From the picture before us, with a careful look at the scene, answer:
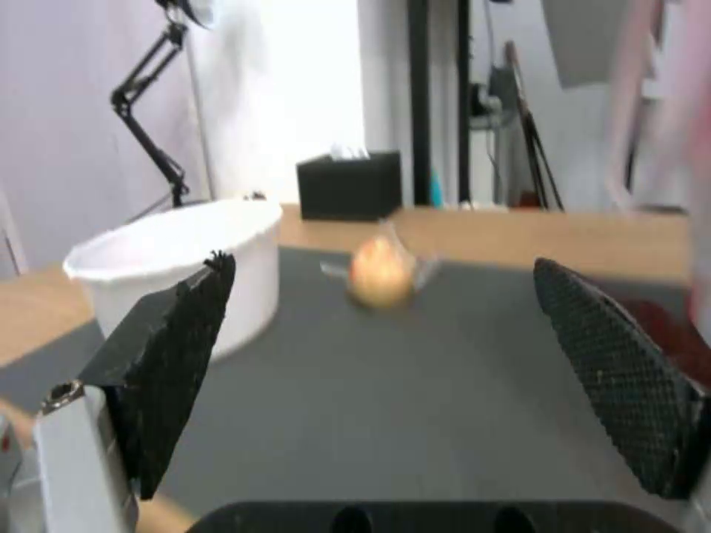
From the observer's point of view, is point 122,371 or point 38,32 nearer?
point 122,371

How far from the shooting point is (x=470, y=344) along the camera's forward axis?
1.195ft

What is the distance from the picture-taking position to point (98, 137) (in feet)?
3.787

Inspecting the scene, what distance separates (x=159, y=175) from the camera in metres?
1.157

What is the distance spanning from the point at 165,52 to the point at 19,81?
41.1 cm

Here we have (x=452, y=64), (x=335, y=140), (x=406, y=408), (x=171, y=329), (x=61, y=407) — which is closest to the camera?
(x=61, y=407)

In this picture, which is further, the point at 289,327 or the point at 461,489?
the point at 289,327

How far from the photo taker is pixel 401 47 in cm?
95.2

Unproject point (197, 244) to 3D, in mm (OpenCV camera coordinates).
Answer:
(-229, -26, 516)

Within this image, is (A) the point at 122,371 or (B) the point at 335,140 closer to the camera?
(A) the point at 122,371

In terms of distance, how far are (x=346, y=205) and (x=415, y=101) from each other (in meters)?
0.297

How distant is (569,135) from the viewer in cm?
259.1

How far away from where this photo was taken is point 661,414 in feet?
0.244

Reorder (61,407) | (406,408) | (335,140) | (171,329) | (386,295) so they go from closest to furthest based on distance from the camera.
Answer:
(61,407) → (171,329) → (406,408) → (386,295) → (335,140)

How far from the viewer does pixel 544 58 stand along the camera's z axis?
2536mm

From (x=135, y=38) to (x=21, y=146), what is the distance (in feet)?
1.294

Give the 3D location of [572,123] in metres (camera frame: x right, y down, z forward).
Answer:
(1.522, -0.780, 2.564)

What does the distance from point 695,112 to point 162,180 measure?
127.1 cm

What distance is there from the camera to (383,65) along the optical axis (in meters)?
0.889

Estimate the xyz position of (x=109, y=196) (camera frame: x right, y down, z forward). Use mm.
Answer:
(-824, -182, 1196)

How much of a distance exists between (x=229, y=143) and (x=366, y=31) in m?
0.472

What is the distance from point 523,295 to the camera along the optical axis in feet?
1.413

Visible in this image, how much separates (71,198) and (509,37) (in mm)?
2705
